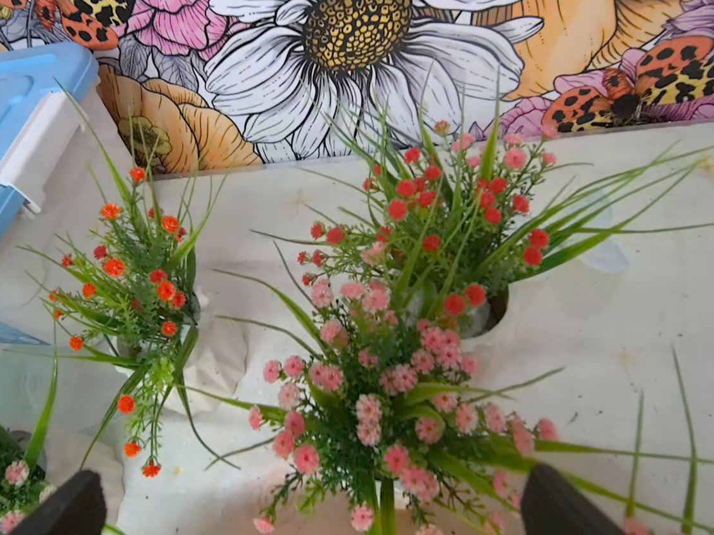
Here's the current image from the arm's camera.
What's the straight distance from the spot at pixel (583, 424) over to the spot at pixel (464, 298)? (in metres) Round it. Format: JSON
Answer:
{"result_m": 0.18}
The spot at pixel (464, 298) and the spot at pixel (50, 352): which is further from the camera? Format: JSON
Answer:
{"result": "spot at pixel (50, 352)"}
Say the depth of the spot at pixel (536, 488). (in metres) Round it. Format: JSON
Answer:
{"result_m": 0.10}
